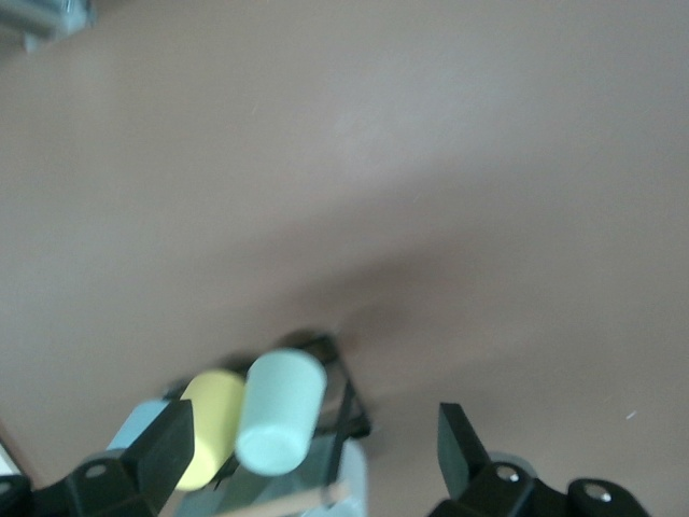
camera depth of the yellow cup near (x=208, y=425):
35.1 centimeters
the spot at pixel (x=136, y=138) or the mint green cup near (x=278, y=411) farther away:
The spot at pixel (x=136, y=138)
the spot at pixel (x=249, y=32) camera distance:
41.3 centimeters
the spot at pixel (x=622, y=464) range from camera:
48.0 centimeters
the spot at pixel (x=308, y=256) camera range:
46.0 centimeters
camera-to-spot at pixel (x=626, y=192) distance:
41.3 centimeters
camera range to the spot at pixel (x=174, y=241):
47.1 centimeters
